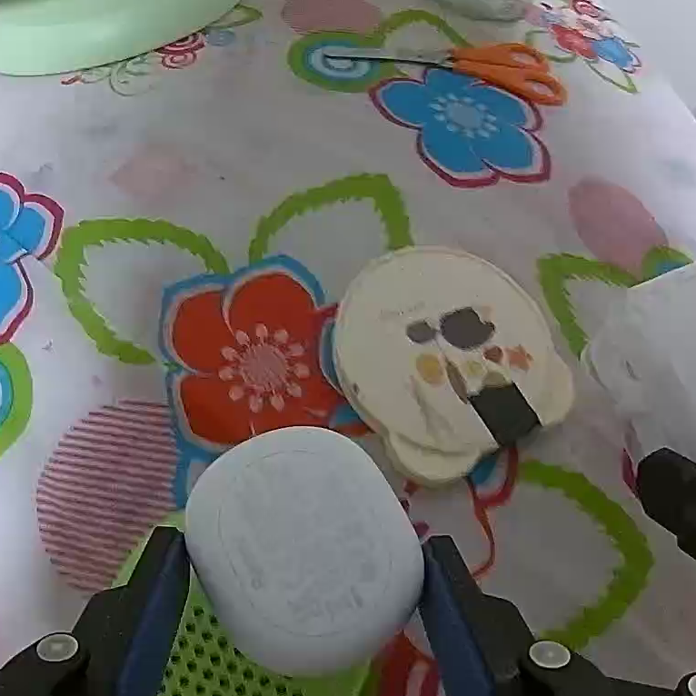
Please work out how wide the rounded white charger is. Measure in millimetres. Reply in plain English. Something like 42 mm.
Give me the depth of the rounded white charger. Measure in millimetres. Reply in plain English. I'd estimate 103 mm.
